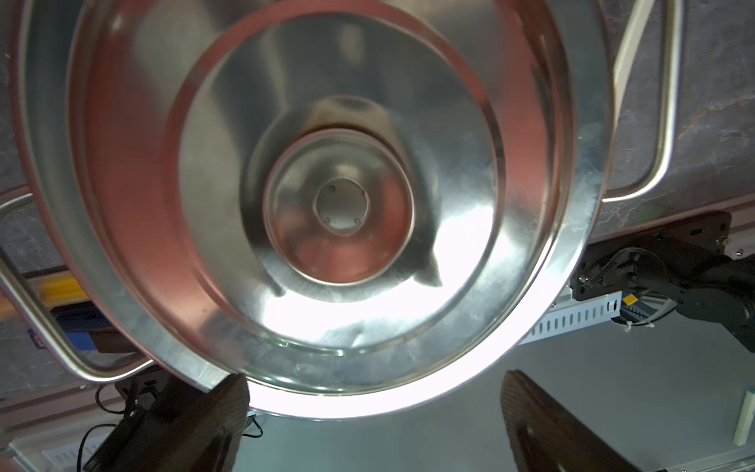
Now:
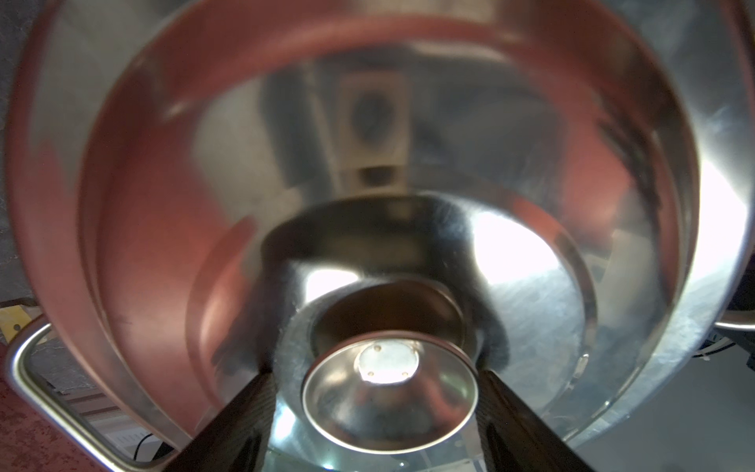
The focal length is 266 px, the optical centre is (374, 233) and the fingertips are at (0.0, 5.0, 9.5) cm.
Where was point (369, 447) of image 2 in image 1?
[340, 281]
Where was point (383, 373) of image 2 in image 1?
[339, 220]
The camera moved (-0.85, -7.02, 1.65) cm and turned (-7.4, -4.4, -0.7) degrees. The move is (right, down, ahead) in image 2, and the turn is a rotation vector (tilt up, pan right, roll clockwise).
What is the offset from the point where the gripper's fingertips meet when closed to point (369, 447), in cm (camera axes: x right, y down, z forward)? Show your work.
Same point in image 1: (340, 281)
Lens distortion: small
With the camera's turn undone = (340, 281) rotated by (7.4, 4.4, 0.7) degrees = (361, 246)
Shift in y = 246 - 447 = -201 px
Pixels from centre = 246 - 233 = 13 px
Depth = (focal length * move down - pixels from centre * move ahead) / shift = (266 * (-7.02) - 13 * 1.65) / (-201) = (-1867.32 - 21.45) / (-201) = -1888.77 / (-201) = 9.4 cm
Right of the camera ~ -0.2 cm
Down from the camera ~ 7.1 cm
Offset = (right, down, depth) - fingertips = (-0.2, 7.1, 9.4) - (0.0, 5.0, 9.5) = (-0.2, 2.1, -0.1) cm
Between the fingers? maybe
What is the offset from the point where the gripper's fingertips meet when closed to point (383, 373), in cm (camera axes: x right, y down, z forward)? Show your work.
Same point in image 1: (339, 220)
Lens distortion: small
With the camera's turn undone = (339, 220) rotated by (7.4, 4.4, 0.7) degrees = (360, 185)
Shift in y = 185 - 373 = -188 px
Pixels from centre = 185 - 233 = -48 px
Depth = (focal length * move down - pixels from centre * move ahead) / shift = (266 * (-7.02) - (-48) * 1.65) / (-188) = (-1867.32 - (-79.2)) / (-188) = -1788.12 / (-188) = 9.5 cm
Right of the camera ~ 0.3 cm
Down from the camera ~ 4.7 cm
Offset = (right, down, depth) - fingertips = (0.3, 4.7, 9.5) - (0.0, 5.0, 9.5) = (0.3, -0.3, 0.0) cm
Between the fingers? yes
